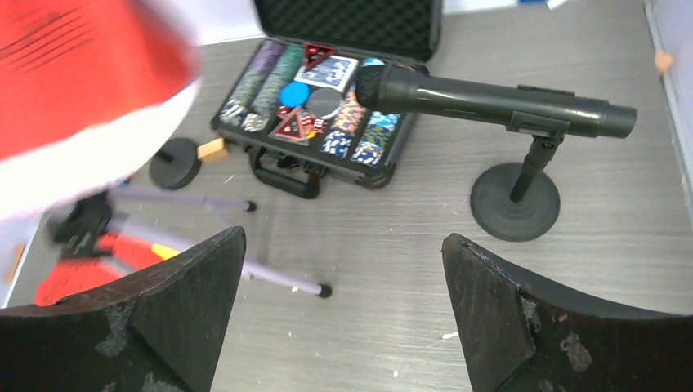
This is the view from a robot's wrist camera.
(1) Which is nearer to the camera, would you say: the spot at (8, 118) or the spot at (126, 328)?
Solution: I'd say the spot at (126, 328).
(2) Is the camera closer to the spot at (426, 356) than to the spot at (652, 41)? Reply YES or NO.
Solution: YES
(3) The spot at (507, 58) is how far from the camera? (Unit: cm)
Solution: 58.3cm.
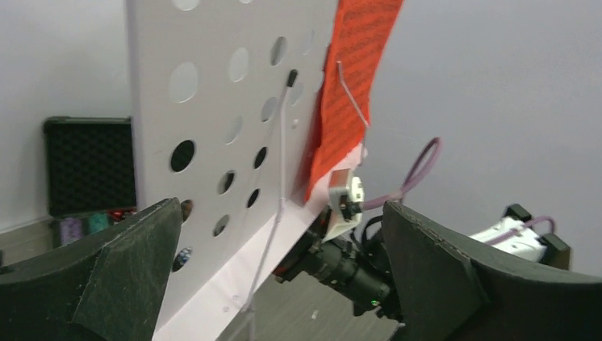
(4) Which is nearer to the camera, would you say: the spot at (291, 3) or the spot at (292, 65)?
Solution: I'd say the spot at (291, 3).
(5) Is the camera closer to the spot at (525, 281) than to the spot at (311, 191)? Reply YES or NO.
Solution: YES
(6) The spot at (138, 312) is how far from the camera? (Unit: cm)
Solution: 10.6cm.
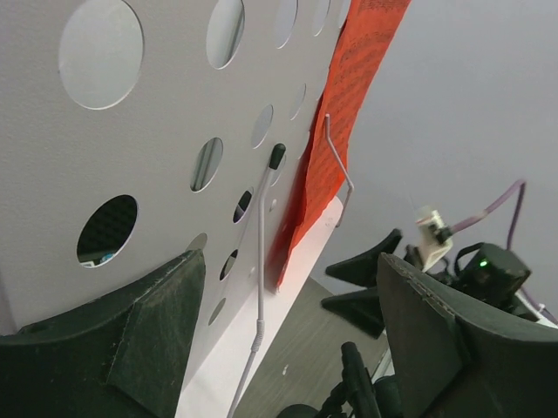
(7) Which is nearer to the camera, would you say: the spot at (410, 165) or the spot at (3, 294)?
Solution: I'd say the spot at (3, 294).
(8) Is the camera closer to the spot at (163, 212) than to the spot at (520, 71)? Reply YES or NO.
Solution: YES
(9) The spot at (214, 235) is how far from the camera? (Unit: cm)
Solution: 17.3cm.
